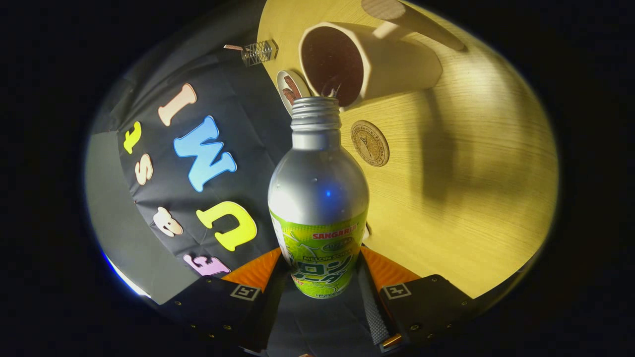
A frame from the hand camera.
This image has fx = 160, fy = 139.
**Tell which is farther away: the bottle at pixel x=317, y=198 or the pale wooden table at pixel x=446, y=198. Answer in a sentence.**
Of the bottle at pixel x=317, y=198 and the pale wooden table at pixel x=446, y=198, the one farther from the camera is the pale wooden table.

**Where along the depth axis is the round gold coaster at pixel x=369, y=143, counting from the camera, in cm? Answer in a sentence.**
The round gold coaster at pixel x=369, y=143 lies at roughly 29.5 centimeters from the camera.

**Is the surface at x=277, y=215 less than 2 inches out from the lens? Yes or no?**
no

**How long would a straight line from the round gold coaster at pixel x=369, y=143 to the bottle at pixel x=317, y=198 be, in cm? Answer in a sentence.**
The straight-line distance between the round gold coaster at pixel x=369, y=143 and the bottle at pixel x=317, y=198 is 25.7 centimeters.

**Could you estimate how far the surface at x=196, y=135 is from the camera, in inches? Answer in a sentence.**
From the lens, the surface at x=196, y=135 is about 25.0 inches away.

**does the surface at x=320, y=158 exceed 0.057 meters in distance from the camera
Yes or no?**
yes

